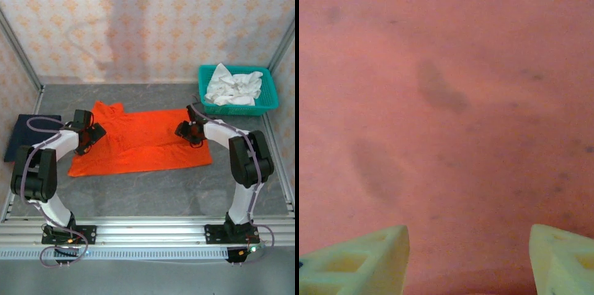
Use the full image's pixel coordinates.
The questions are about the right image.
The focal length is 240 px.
**Question:** Estimate how much forward motion is left before the fingertips draw even with the cloth at (x=465, y=123). Measure in cm.
**Answer:** 3.8 centimeters

**Question:** To get the tool pointing straight at the cloth at (x=465, y=123), which way do I go and by how much? Measure in cm.
**Answer:** Left by 0.1 centimeters, up by 3.2 centimeters

